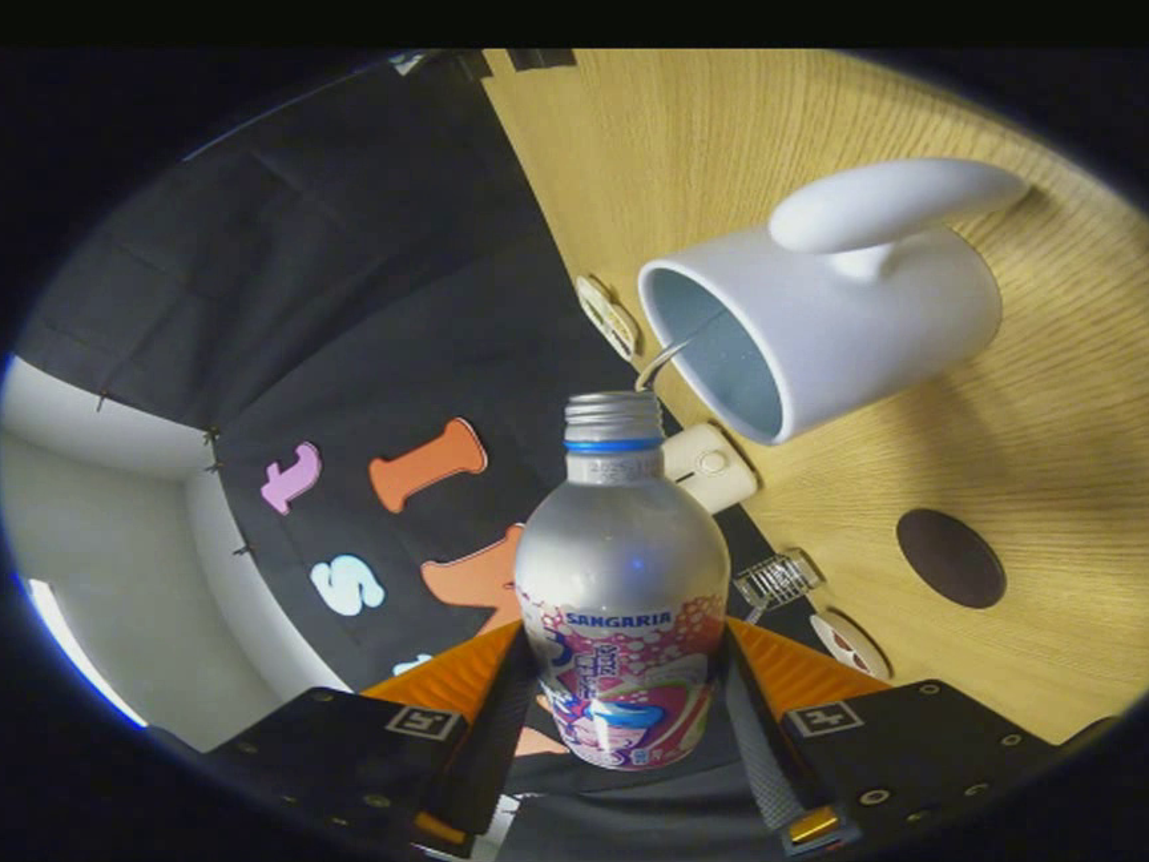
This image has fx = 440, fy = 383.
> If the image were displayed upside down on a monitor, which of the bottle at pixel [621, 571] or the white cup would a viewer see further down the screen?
The white cup
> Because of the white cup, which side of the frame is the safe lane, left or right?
Left
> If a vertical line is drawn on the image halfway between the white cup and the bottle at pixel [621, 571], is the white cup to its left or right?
Right
